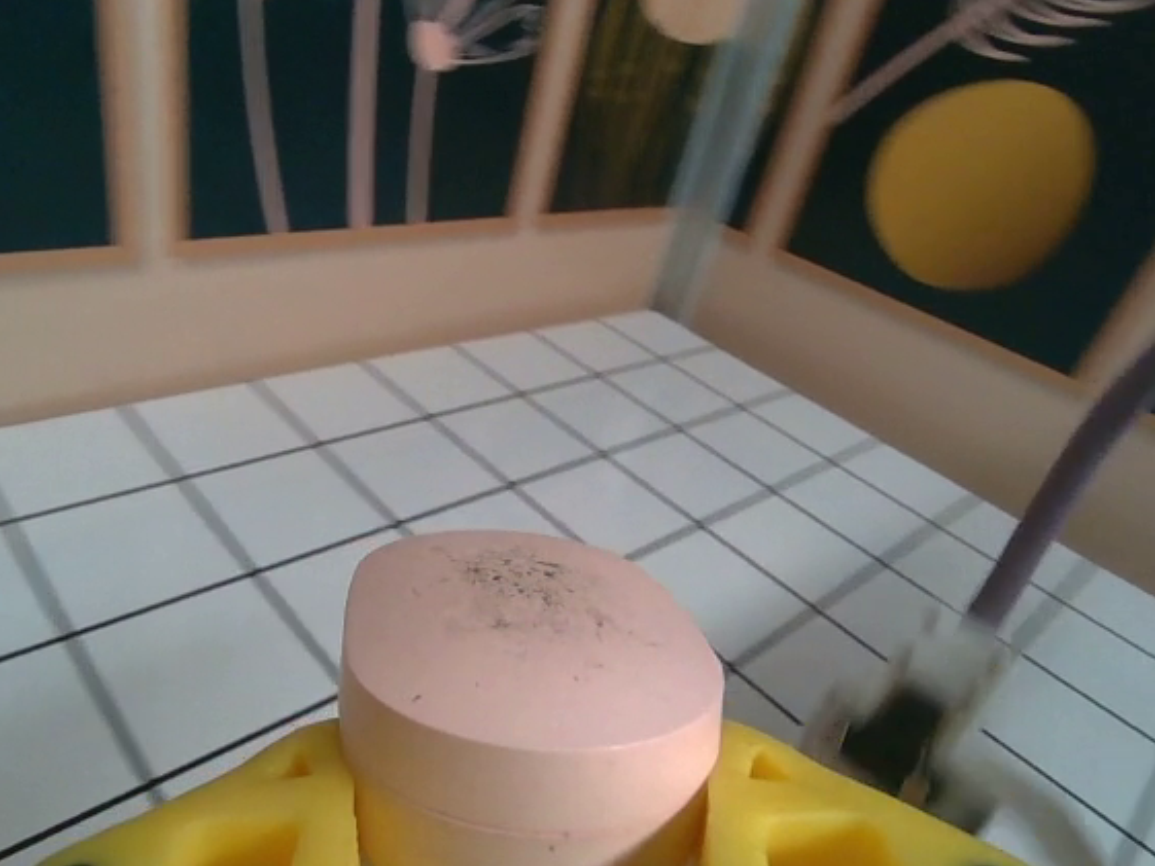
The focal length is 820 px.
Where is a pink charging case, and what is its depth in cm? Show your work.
Position in the image: (534, 694)
Edges: (342, 737), (719, 737)
Size in the image = 719 - 342 = 377 px
Actual size: about 3.5 cm
Distance from the camera = focal length * actual size / size in the image = 820 * 3.5 / 377 = 7.6 cm
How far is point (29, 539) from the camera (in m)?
0.45
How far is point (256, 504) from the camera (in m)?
0.51
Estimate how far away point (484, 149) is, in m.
0.68
